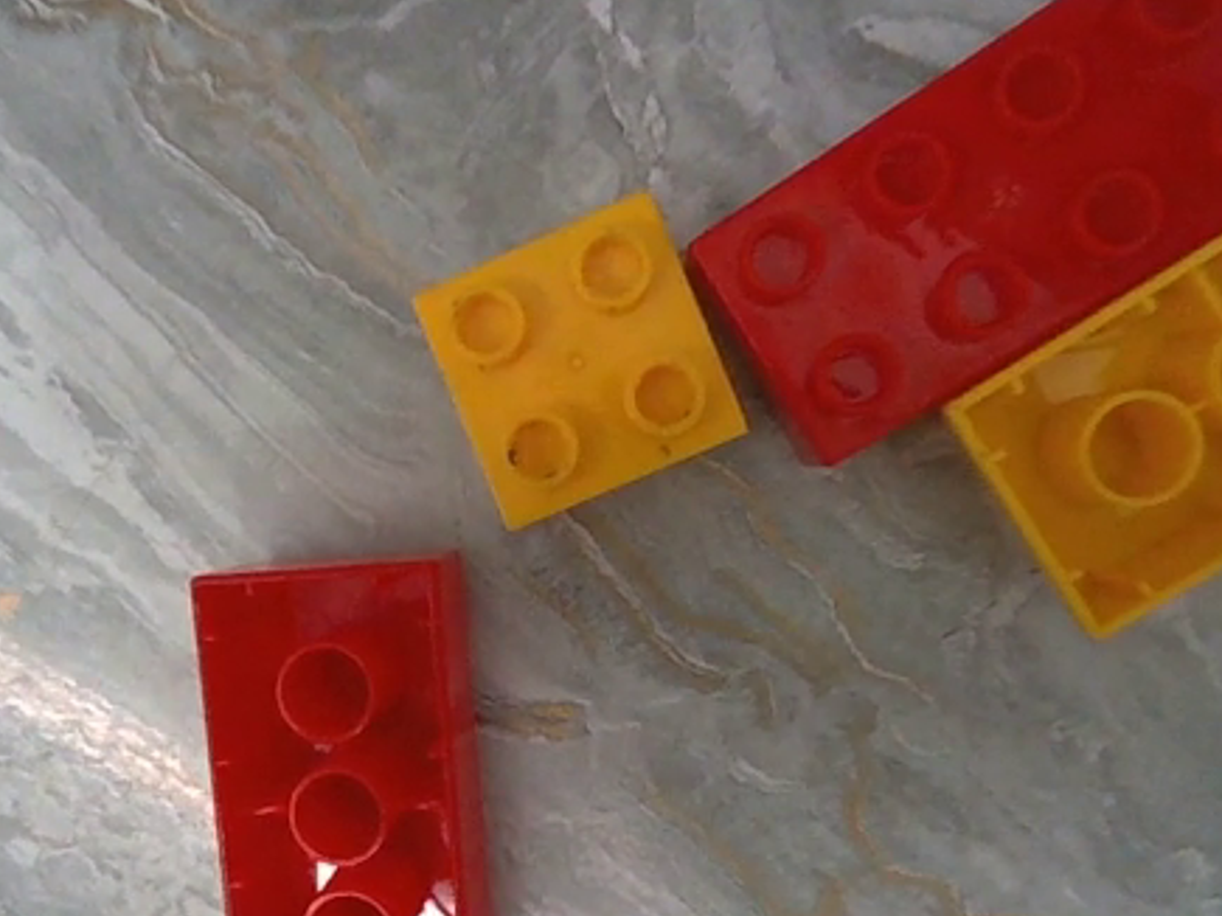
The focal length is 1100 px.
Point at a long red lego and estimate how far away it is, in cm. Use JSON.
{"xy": [1018, 186], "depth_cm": 12.3}
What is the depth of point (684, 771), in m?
0.154
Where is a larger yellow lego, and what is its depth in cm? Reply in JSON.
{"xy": [1214, 439], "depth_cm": 12.5}
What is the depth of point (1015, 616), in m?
0.146
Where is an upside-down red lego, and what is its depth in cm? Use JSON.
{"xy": [338, 802], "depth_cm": 14.3}
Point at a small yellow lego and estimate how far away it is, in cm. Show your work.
Location: (580, 397)
Edges: (529, 242), (631, 482)
Size in the image = √((631 - 529)² + (482 - 242)²) = 261 px
True size ≈ 3.1 cm
Depth = focal length · true size / size in the image = 1100 · 3.1 / 261 = 13.1 cm
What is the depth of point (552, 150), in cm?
14.8
